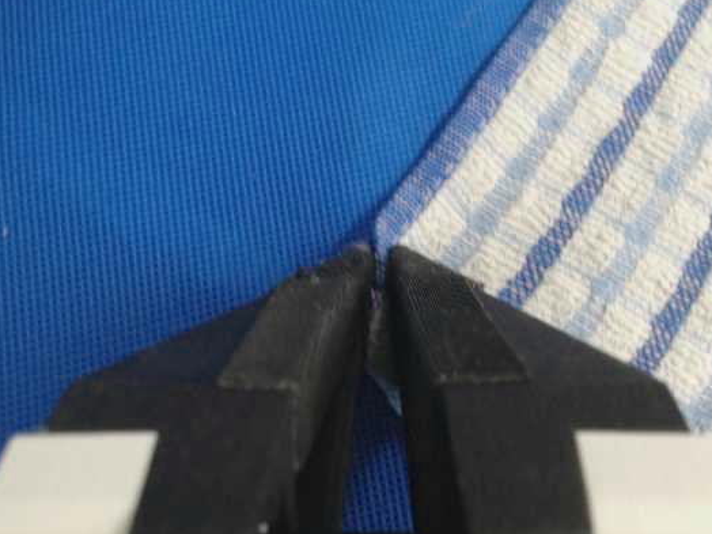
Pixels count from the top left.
<question>the towel near <632, 150> further than 3 inches from cam
Write 1 for yes and 0 for no.</question>
<answer>1</answer>
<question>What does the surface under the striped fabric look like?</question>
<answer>It is a bright blue surface with a fine woven texture.</answer>
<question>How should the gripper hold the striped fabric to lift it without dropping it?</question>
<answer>Pinch the corner firmly</answer>
<question>Let me know the depth of the spot at <158, 135>.</question>
<answer>about 6.2 inches</answer>
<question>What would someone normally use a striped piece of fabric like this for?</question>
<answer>Drying or wiping things</answer>
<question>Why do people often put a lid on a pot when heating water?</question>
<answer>A lid traps heat so the water boils sooner.</answer>
<question>please estimate depth for the spot at <267, 216></question>
<answer>about 6.0 inches</answer>
<question>Give me the depth of the spot at <454, 167>.</question>
<answer>about 6.7 inches</answer>
